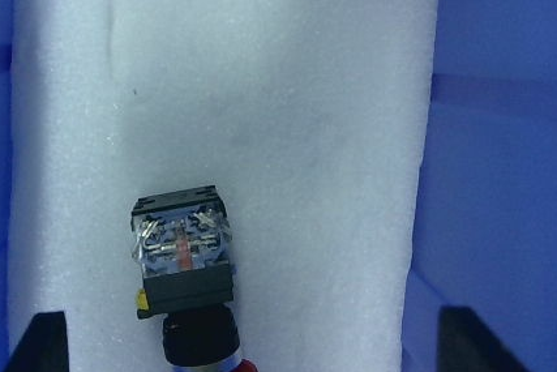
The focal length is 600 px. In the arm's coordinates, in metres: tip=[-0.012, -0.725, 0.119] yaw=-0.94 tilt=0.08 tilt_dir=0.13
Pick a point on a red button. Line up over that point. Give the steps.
Red button: at (187, 293)
Spot straight below the gripper: (230, 260)
Gap right in the image ≈ -0.017 m
Gap up in the image ≈ -0.011 m
Image right, in the arm's axes = (cos(yaw), sin(yaw)) = (cos(-0.94), sin(-0.94)) = (0.590, -0.808)
Image up, in the arm's axes = (-sin(yaw), cos(yaw)) = (0.808, 0.590)
Move = gap right · image right + gap up · image up = -0.017 · (0.590, -0.808) + (-0.011) · (0.808, 0.590) = (-0.019, 0.007) m
Target = tip + move = (-0.012, -0.725) + (-0.019, 0.007) = (-0.031, -0.718) m
Distance to move = √((-0.019)² + 0.007²) = 0.02025 m
Lined up before moving (within 0.02 m)? 0.02025 ≥ 0.02, so no
